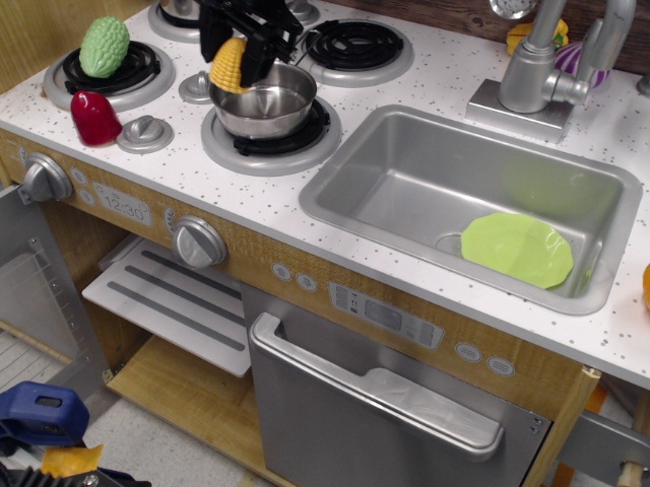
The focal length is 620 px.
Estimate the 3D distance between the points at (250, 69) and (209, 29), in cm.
4.4
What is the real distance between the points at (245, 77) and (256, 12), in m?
0.056
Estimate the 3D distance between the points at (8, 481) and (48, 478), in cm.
1.8
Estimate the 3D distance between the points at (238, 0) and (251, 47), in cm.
3.4
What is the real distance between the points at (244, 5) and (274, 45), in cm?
3.6
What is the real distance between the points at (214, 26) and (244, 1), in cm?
4.5
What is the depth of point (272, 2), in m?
0.470
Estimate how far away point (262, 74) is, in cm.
51.2
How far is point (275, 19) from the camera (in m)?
0.458
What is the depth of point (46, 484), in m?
0.282
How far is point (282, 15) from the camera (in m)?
0.463
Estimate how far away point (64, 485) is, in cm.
28.2
